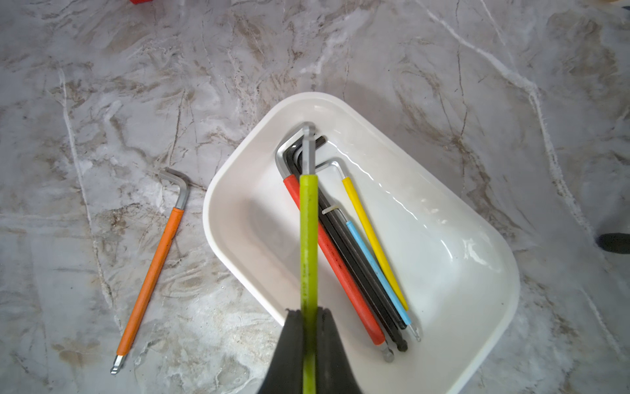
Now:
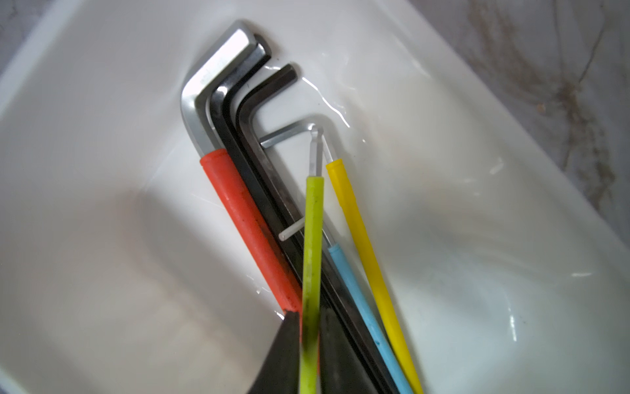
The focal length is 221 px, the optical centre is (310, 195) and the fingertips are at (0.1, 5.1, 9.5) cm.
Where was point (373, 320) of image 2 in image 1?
[372, 259]
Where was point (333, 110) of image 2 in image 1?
[344, 154]
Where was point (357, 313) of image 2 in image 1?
[363, 255]
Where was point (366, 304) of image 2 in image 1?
[368, 251]
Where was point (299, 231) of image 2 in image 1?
[329, 211]
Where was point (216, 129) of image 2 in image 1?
[290, 165]
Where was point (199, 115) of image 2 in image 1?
[283, 160]
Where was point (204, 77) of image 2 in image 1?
[288, 144]
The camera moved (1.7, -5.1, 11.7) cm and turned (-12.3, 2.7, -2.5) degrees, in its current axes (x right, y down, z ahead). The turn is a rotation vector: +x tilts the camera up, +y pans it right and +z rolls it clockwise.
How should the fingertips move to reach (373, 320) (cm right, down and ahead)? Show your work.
In image 1: (372, 259)
Lens distortion: small
Without the rotation = (372, 259) rotated by (12.3, -2.7, 2.5) degrees = (357, 212)
Parallax in y = 212 - 320 = -108 px
Pixels from centre = 212 - 195 = 17 px
Depth = (focal length * move down - pixels from centre * move ahead) / parallax = (221 * (-5.1) - 17 * 11.7) / (-108) = (-1127.1 - 198.9) / (-108) = -1326 / (-108) = 12.3 cm
Right of the camera: about 3.5 cm
Down from the camera: about 6.5 cm
Offset = (right, down, depth) - fingertips = (3.5, 6.5, 12.3) - (0.1, 5.1, 9.5) = (3.4, 1.4, 2.8) cm
Is that point where the fingertips would close? no
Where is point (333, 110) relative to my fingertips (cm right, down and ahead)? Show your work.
In image 1: (344, 154)
Lens distortion: small
Without the rotation = (344, 154) rotated by (12.3, -2.7, 2.5) degrees = (338, 104)
Parallax in y = 104 - 110 = -6 px, too small to triangulate
Depth by eye: about 11.7 cm
Right of the camera: about 1.2 cm
Down from the camera: about -4.2 cm
Offset = (right, down, depth) - fingertips = (1.2, -4.2, 11.7) - (0.1, 5.1, 9.5) = (1.1, -9.3, 2.2) cm
Is that point where the fingertips would close? no
